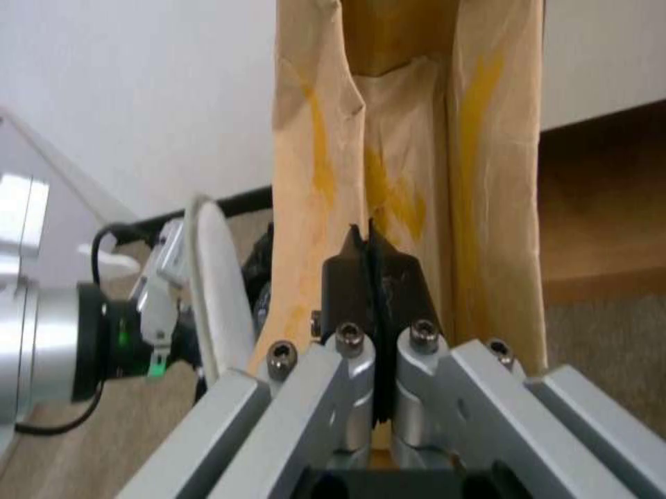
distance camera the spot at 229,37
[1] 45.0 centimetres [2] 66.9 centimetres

[2]

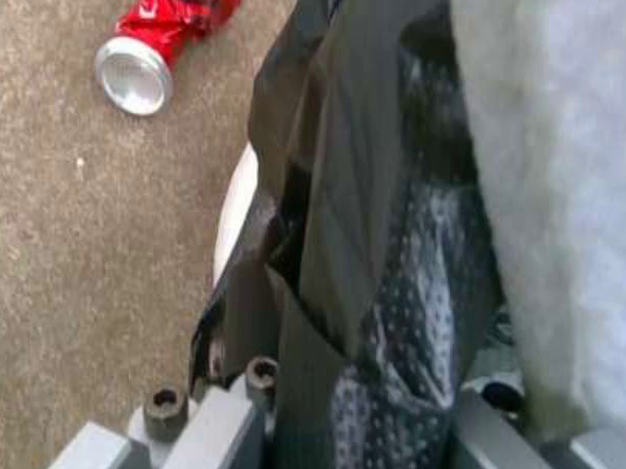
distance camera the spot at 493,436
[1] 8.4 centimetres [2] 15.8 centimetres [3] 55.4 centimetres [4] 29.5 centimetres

[1]

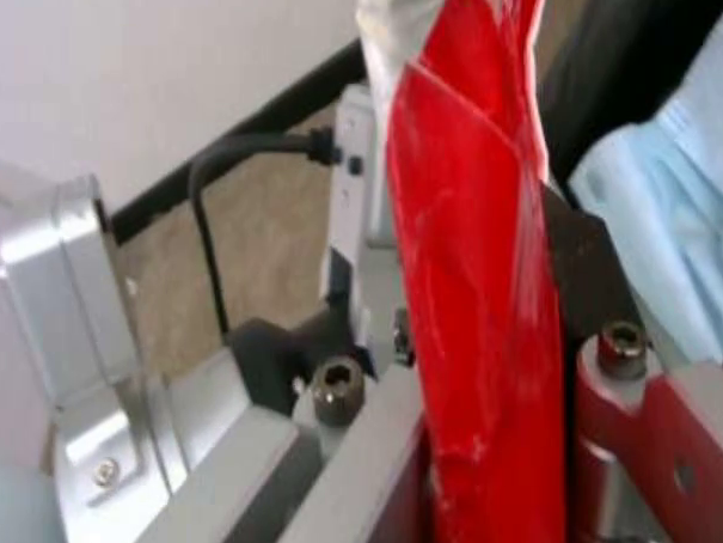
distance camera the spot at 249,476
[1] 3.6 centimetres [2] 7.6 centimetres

[2]

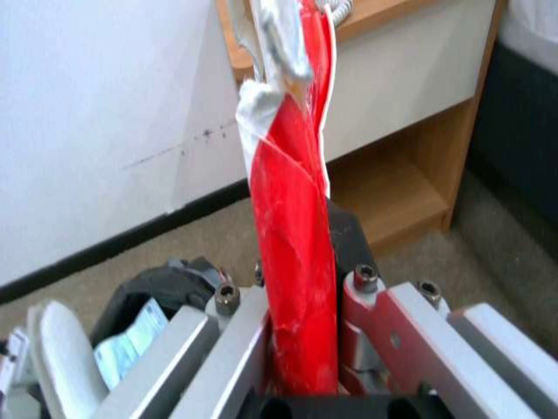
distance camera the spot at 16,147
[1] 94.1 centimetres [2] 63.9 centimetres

[2]

